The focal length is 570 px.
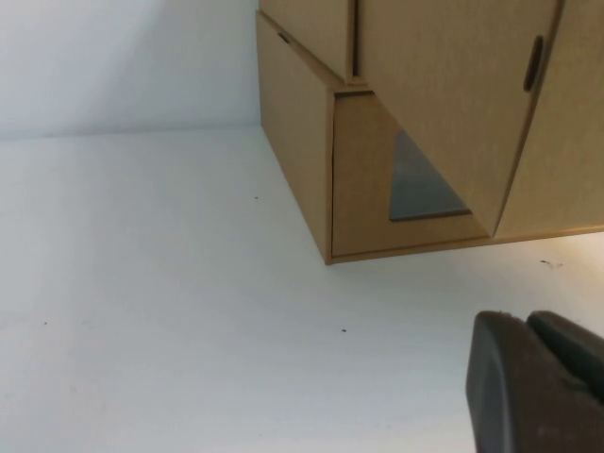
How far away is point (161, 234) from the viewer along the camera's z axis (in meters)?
0.449

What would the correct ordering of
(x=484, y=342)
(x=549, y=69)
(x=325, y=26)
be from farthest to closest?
1. (x=325, y=26)
2. (x=549, y=69)
3. (x=484, y=342)

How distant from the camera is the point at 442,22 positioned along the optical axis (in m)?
0.235

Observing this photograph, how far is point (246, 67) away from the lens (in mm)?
613

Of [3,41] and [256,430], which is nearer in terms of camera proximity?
[256,430]

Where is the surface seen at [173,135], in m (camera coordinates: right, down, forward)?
(-0.143, -0.106, 0.627)

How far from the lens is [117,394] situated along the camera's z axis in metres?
0.308

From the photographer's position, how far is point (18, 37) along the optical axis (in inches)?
22.11

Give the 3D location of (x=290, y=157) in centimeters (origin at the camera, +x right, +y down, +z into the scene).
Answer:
(-1.2, -6.5, 49.3)

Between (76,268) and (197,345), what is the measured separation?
5.02 inches

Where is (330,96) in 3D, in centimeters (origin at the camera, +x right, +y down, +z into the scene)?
(1.6, -8.3, 35.0)

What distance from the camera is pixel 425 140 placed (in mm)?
267

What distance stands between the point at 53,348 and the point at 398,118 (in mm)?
237

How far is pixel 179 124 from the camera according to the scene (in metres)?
0.635

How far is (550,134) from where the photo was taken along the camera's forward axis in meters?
0.197

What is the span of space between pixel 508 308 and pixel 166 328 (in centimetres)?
21.6

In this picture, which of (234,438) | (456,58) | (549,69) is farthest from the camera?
(234,438)

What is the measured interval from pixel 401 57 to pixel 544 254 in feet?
0.715

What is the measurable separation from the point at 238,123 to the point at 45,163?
7.99 inches

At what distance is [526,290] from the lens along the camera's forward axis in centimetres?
38.6

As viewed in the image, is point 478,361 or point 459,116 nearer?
point 478,361

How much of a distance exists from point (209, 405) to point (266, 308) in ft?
0.276

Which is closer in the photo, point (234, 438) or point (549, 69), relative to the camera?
point (549, 69)
